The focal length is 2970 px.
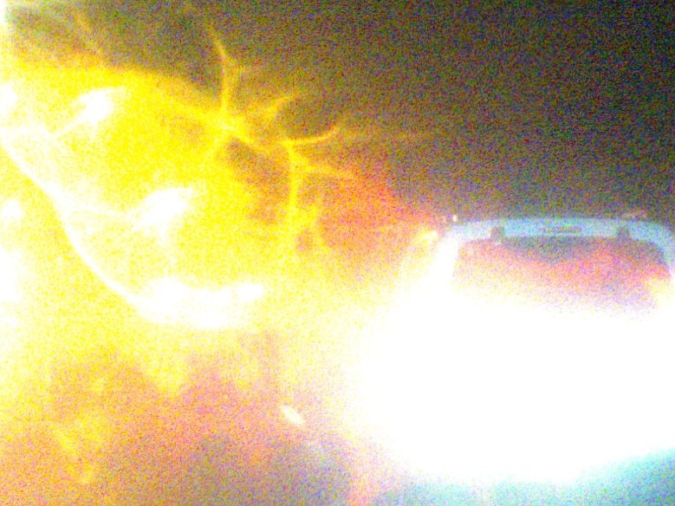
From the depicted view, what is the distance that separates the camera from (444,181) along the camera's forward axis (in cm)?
1637

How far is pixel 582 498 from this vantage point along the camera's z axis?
1623 centimetres

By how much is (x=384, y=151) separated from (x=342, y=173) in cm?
30

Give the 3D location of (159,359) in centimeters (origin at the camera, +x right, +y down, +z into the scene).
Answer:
(-264, 157, 4413)

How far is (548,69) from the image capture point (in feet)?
53.6

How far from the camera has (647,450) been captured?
16.3 meters

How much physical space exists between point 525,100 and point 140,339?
93.3 feet

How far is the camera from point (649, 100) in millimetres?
16331

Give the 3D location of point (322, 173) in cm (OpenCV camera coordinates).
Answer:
(-8, -43, 1624)

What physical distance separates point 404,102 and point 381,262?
2.87ft

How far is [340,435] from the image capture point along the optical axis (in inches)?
641

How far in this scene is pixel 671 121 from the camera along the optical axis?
645 inches

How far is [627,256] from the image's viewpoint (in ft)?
53.6

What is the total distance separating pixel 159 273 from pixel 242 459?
28.2 metres

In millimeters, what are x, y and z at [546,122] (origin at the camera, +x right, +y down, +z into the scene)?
(1136, -706, 16226)

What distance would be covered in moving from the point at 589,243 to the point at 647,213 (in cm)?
36

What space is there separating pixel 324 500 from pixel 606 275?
1.97m

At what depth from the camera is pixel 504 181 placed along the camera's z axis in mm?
16368
